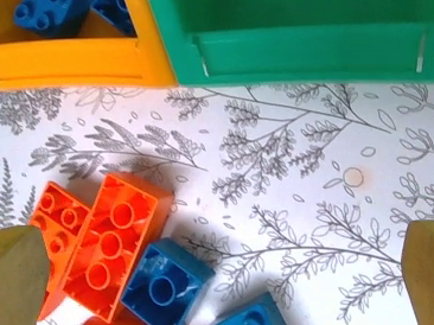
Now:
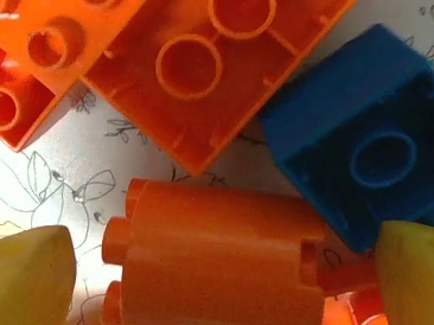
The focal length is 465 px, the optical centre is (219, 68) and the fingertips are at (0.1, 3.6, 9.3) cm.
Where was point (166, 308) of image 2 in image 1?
out of view
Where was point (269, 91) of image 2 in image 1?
[125, 277]
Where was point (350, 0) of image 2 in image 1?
[141, 230]
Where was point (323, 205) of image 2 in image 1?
[146, 319]
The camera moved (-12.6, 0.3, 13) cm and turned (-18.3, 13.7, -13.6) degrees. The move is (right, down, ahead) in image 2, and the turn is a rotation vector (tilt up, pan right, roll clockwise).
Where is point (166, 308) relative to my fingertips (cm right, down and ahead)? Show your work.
In image 1: out of view, so can't triangulate
Estimated depth: about 8.7 cm
Right of the camera = (x - centre x) * depth / focal length = (166 - 219) * 8.7 / 465 = -1.0 cm
Down from the camera = (y - centre y) * depth / focal length = (308 - 68) * 8.7 / 465 = 4.5 cm
Offset = (right, down, depth) - fingertips = (-1.0, 4.5, 8.7) - (0.1, 3.6, 9.3) = (-1.1, 0.9, -0.6) cm
Between the fingers? yes
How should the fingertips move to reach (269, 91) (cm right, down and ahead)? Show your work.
In image 1: (125, 277)
Lens distortion: small
With the camera's turn undone = (125, 277) rotated by (18.3, -13.7, 13.6) degrees = (-17, 87)
Disparity in x = -17 - 269 = -286 px
Pixels from centre = -17 - 219 = -236 px
Depth = (focal length * move right - pixels from centre * move ahead) / disparity = (465 * (-12.6) - (-236) * 13) / (-286) = (-5859 - (-3068)) / (-286) = -2791 / (-286) = 9.8 cm
Right of the camera = (x - centre x) * depth / focal length = (269 - 219) * 9.8 / 465 = 1.1 cm
Down from the camera = (y - centre y) * depth / focal length = (91 - 68) * 9.8 / 465 = 0.5 cm
Offset = (right, down, depth) - fingertips = (1.1, 0.5, 9.8) - (0.1, 3.6, 9.3) = (1.0, -3.1, 0.5) cm
Between the fingers? no
